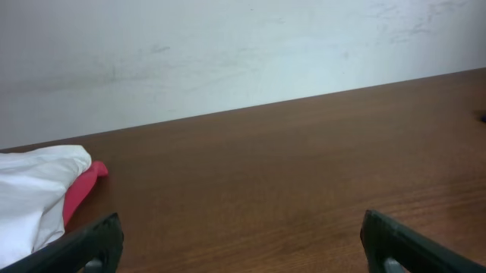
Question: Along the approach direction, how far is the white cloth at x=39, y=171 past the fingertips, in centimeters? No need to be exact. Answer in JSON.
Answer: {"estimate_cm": 19}

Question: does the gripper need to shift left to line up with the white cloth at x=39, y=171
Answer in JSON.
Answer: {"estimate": true}

